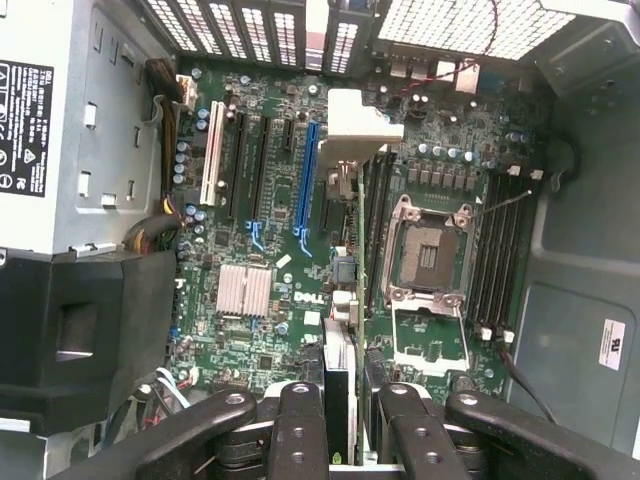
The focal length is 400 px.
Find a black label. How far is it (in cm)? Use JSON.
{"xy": [25, 84], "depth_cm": 19.2}
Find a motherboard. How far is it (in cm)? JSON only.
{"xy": [272, 242], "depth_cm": 34.6}
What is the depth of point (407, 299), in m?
0.346
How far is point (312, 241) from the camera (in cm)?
34.7
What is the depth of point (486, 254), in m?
0.352
